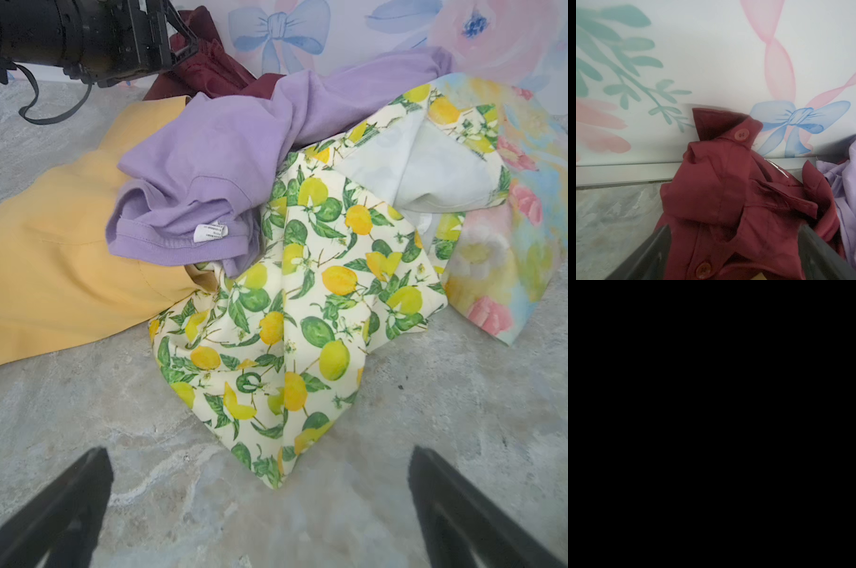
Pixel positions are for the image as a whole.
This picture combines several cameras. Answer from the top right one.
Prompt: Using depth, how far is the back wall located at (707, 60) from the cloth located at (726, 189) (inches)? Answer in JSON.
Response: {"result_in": 3.5}

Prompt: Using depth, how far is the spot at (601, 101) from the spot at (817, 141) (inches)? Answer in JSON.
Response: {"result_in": 11.1}

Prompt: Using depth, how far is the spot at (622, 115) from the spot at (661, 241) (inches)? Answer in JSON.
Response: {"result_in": 4.2}

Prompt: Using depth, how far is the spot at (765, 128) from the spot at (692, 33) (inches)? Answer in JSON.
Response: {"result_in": 5.1}

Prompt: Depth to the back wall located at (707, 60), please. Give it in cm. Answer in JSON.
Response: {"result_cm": 11.9}

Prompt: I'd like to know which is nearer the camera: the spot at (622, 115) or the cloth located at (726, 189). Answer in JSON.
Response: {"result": "cloth located at (726, 189)"}

